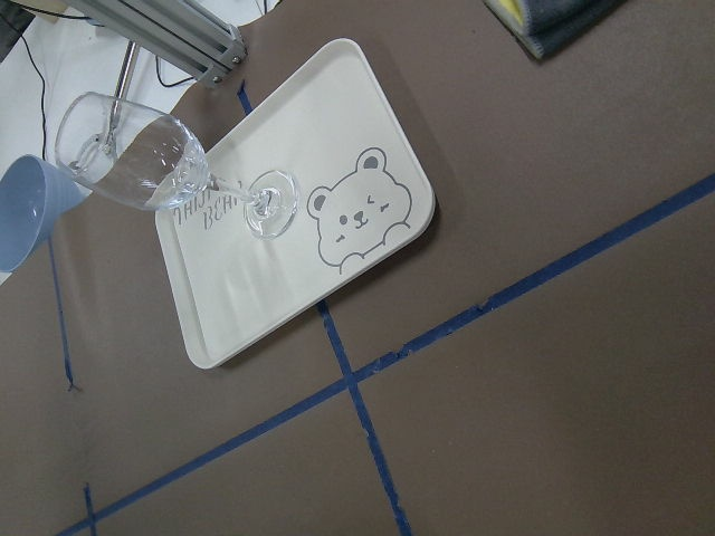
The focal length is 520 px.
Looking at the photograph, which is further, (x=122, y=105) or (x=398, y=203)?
(x=398, y=203)

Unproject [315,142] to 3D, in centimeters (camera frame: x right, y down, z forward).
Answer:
(-4.2, -12.0, 49.8)

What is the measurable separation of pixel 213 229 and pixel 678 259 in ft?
1.408

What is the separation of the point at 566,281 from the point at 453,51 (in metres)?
0.216

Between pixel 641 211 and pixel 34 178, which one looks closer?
pixel 641 211

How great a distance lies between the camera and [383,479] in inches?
16.09

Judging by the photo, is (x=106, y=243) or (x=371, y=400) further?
(x=106, y=243)

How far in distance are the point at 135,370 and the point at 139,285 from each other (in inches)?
3.96

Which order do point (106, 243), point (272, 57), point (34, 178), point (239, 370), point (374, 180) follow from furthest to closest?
point (34, 178), point (106, 243), point (272, 57), point (239, 370), point (374, 180)

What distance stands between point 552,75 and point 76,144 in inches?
13.69

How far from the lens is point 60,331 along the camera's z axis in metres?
0.703

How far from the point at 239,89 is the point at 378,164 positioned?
0.213 metres

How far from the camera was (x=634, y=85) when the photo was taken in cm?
35.3

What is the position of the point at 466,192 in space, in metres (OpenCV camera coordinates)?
(0.085, -0.058, 0.408)

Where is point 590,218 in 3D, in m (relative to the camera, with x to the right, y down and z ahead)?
(0.159, -0.033, 0.355)

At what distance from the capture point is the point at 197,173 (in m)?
0.404

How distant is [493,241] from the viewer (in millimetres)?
390

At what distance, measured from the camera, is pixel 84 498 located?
0.619 m

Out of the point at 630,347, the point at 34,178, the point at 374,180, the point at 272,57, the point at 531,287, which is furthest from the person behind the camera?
the point at 34,178

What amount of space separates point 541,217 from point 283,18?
359mm

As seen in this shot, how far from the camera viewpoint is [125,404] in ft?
1.973

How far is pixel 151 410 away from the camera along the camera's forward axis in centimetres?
57.5

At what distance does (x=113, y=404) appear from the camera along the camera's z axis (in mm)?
615
